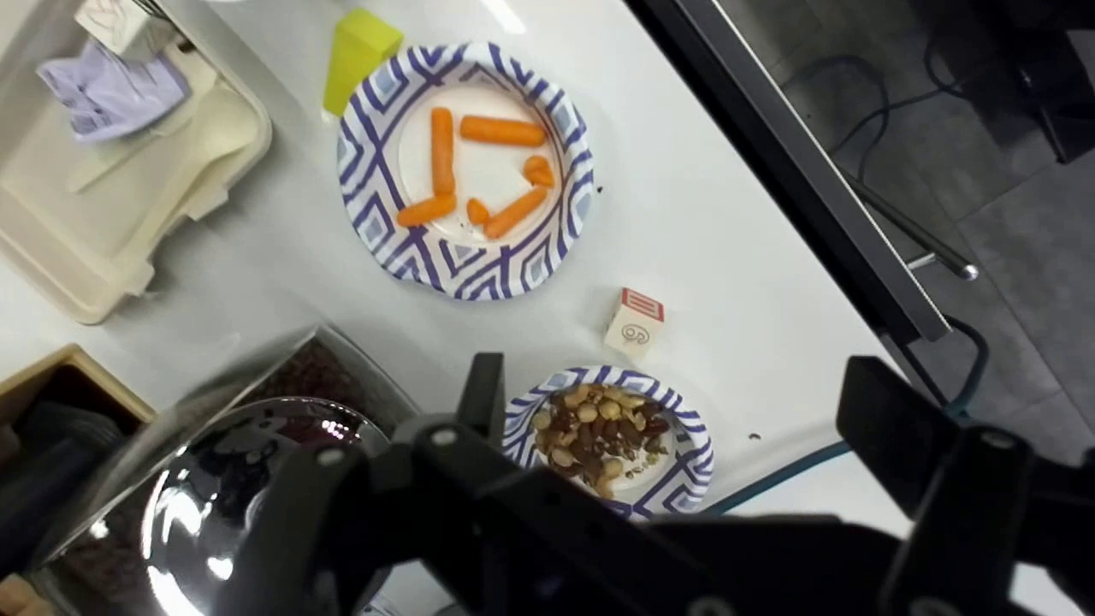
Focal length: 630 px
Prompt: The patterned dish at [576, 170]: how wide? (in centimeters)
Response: 14.8 cm

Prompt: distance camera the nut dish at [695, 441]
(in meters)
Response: 0.412 m

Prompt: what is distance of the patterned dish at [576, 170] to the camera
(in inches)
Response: 13.6 in

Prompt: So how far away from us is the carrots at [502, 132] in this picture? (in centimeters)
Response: 36.7 cm

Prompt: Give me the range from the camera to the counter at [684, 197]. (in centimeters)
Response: 38.1 cm

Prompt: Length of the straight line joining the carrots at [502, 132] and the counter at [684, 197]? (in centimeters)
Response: 11.6 cm

